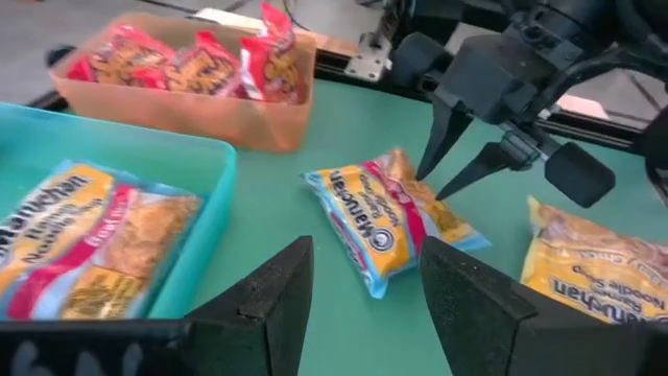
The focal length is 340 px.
Query: How far am I from the multicoloured packet at 133,51, measured at the fingertips (millimetres)? Number only.
Result: 396
Query: Tell me the along-axis distance from the gripper's tips to the teal bin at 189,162. (in millimetres) Number only.
Result: 184
Query: can u tell if the multicoloured pack at 91,230 is left or right of gripper
Result: left
Query: How much lateral travel brings the tool tip in line with the teal bin (millimetres)?
Result: 138 left
